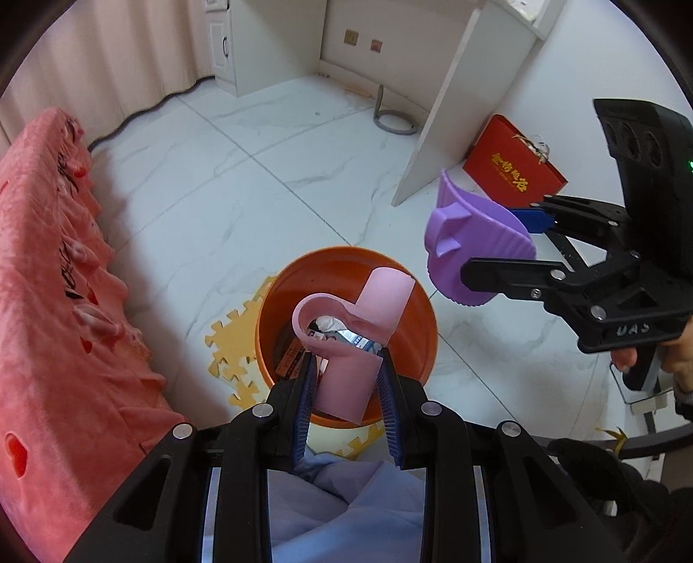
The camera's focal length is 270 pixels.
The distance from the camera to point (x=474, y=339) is 69 cm.
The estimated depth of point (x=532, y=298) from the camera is 10 cm.
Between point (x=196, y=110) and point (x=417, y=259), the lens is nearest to point (x=417, y=259).
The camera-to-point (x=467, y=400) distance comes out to 63 cm.
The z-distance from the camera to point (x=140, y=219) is 69 cm.
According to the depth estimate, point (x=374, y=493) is 28 cm from the camera.
